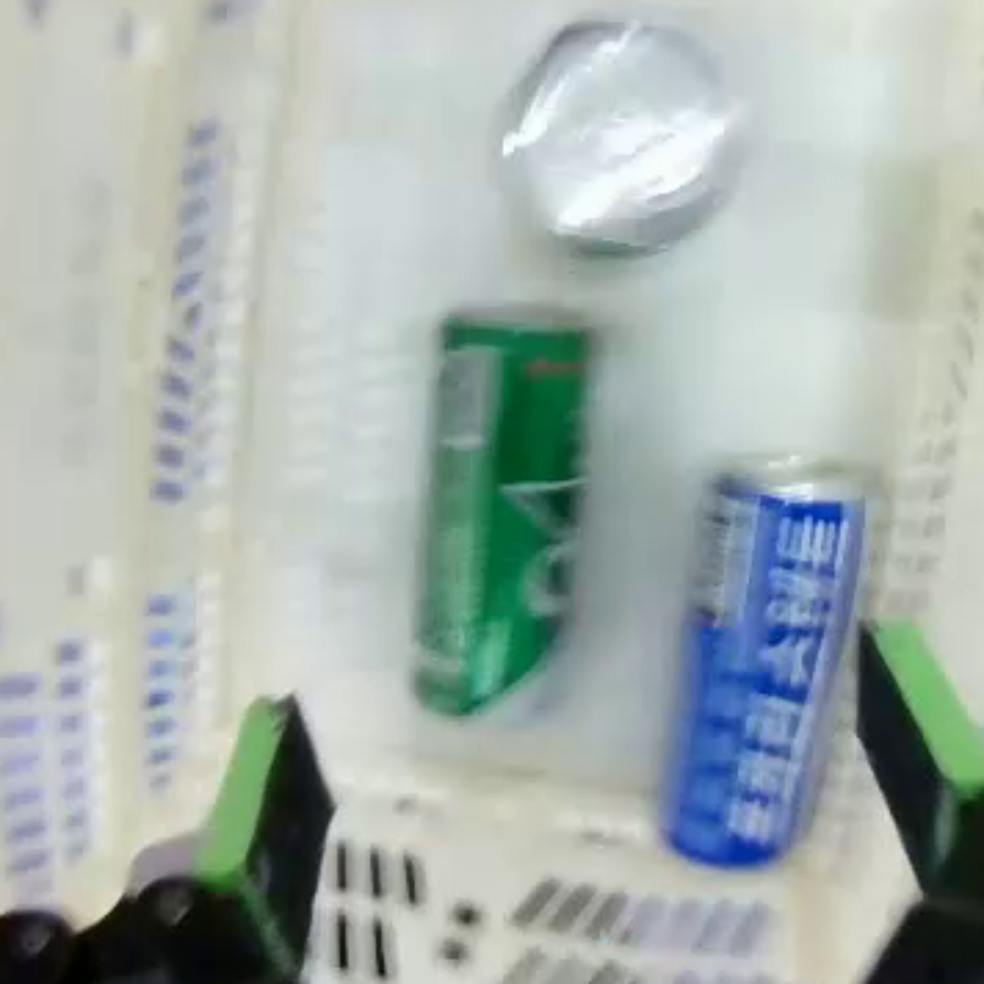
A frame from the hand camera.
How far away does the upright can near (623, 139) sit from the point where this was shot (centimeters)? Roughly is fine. 20 cm
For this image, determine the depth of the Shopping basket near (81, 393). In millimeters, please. 243 mm
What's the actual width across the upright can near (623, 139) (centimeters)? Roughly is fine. 5 cm
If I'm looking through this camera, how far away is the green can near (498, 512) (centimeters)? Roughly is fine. 30 cm
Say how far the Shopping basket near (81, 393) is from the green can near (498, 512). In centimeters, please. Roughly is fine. 13 cm
